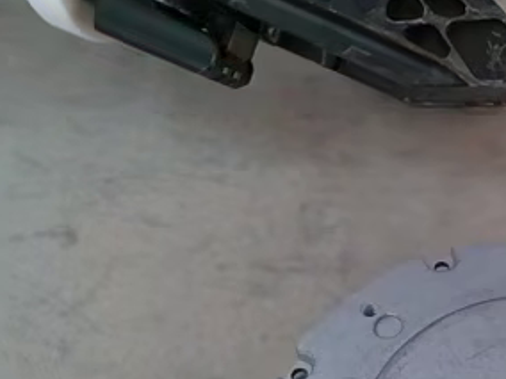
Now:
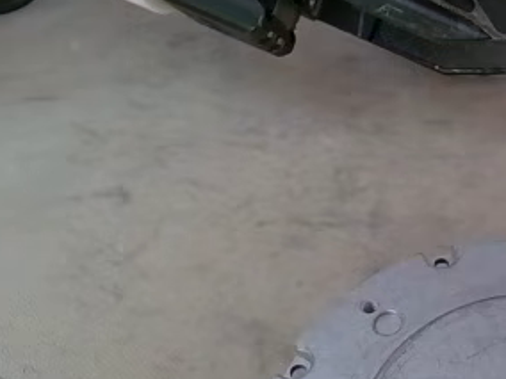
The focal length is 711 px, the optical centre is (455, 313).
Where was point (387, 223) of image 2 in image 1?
[358, 266]
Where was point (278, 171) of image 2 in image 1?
[239, 207]
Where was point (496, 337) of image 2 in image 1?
moved
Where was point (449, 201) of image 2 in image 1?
[424, 242]
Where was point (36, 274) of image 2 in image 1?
out of view
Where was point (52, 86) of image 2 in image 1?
out of view
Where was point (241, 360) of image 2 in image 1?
out of view
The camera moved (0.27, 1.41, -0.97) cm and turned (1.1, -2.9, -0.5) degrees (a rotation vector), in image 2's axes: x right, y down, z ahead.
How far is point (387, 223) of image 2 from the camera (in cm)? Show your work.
Match in image 1: (358, 266)
Lens distortion: small
Corrected for the turn = (358, 266) rotated by (-1.1, 2.9, 0.5) degrees = (395, 279)
Disparity in y = 279 − 223 = 56 px
Pixels from centre = 279 − 313 = -34 px
Depth = (focal length × move down − pixels from centre × move ahead) ÷ disparity = (711 × 1.41 − (-34) × (-0.97)) ÷ 56 = (1002.51 − 32.98) ÷ 56 = 969.53 ÷ 56 = 17.3 cm
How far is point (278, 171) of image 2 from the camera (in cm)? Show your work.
Match in image 1: (239, 207)
Lens distortion: small
Corrected for the turn = (239, 207) rotated by (-1.1, 2.9, 0.5) degrees = (279, 221)
Disparity in y = 221 − 171 = 50 px
Pixels from centre = 221 − 313 = -92 px
Depth = (focal length × move down − pixels from centre × move ahead) ÷ disparity = (711 × 1.41 − (-92) × (-0.97)) ÷ 50 = (1002.51 − 89.24) ÷ 50 = 913.27 ÷ 50 = 18.3 cm
